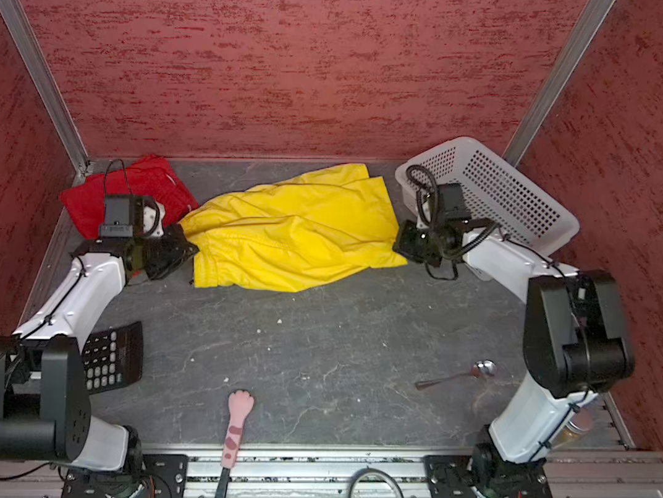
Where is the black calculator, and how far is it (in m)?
(125, 357), 0.860 m
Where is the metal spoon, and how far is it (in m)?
(482, 369), 0.854 m
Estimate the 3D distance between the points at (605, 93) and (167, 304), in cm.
101.6
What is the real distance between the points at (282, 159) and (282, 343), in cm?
54.9
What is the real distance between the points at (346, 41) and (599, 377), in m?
0.767
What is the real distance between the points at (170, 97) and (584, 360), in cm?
96.3
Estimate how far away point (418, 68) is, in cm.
104.5
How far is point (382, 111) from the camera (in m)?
1.140
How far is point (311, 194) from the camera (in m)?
1.086
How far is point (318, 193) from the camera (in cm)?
109.2
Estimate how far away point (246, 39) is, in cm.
98.4
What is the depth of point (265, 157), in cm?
127.1
